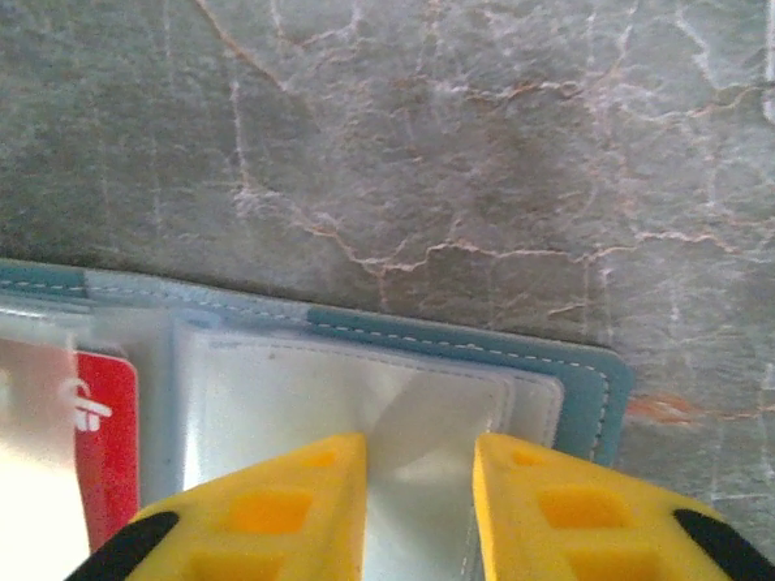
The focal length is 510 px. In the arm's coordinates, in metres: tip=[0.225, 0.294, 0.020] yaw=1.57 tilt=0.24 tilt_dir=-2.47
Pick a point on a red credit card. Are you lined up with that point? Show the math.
Red credit card: at (106, 395)
Spot straight below the gripper: (425, 451)
Gap right in the picture ≈ -0.059 m
Gap up in the picture ≈ 0.011 m
Picture right, in the arm's axes = (cos(yaw), sin(yaw)) = (cos(1.57), sin(1.57)) = (0.001, 1.000)
Picture up, in the arm's axes = (-sin(yaw), cos(yaw)) = (-1.000, 0.001)
Move = gap right × picture right + gap up × picture up = -0.059 × (0.001, 1.000) + 0.011 × (-1.000, 0.001) = (-0.011, -0.059) m
New position = tip + move = (0.225, 0.294) + (-0.011, -0.059) = (0.214, 0.235) m
Length of the move = √((-0.011)² + (-0.059)²) = 0.060 m
Lined up (within 0.02 m)? 0.060 ≥ 0.02, so no
